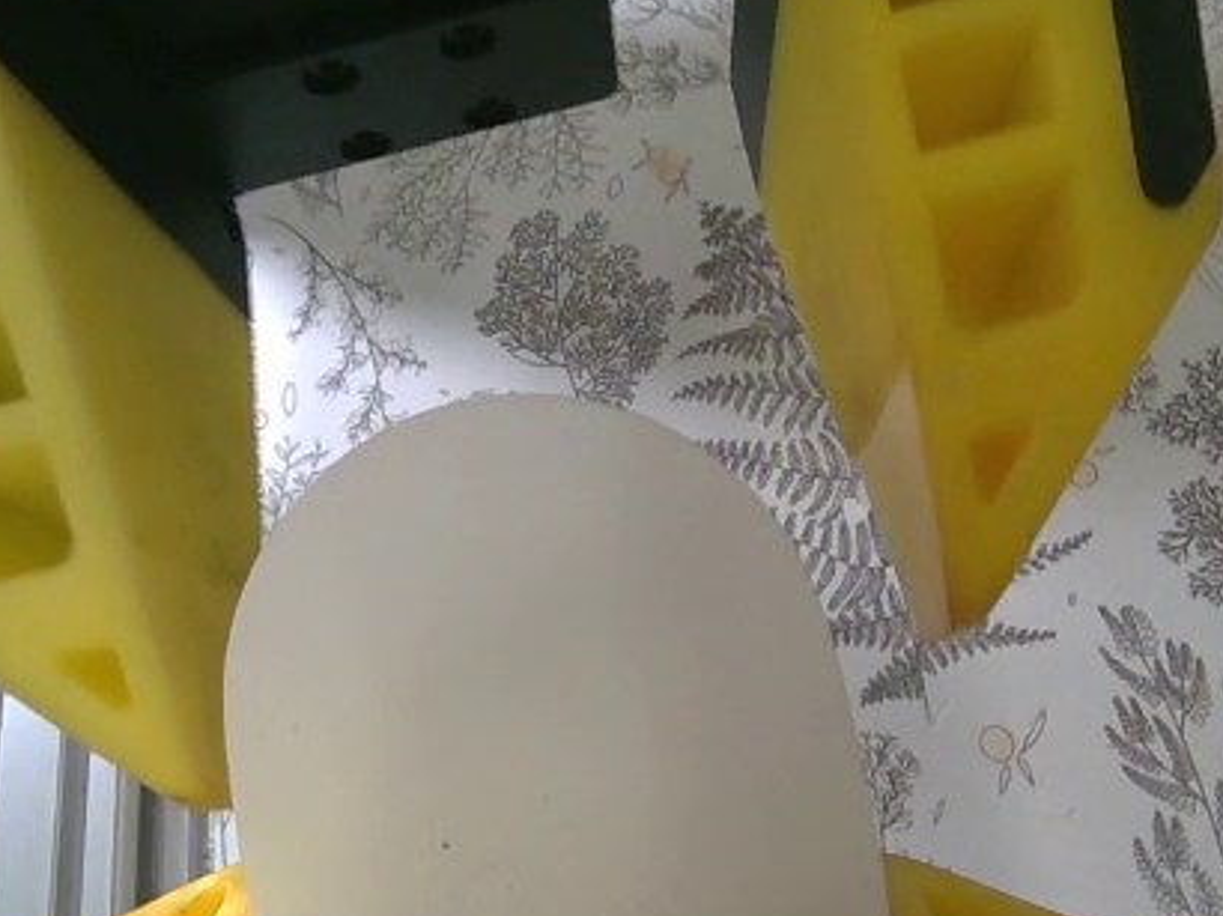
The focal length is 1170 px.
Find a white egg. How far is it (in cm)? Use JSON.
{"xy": [562, 848], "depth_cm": 6.9}
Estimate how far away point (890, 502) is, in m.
0.100
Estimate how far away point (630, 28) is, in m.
0.386
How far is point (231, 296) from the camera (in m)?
0.132
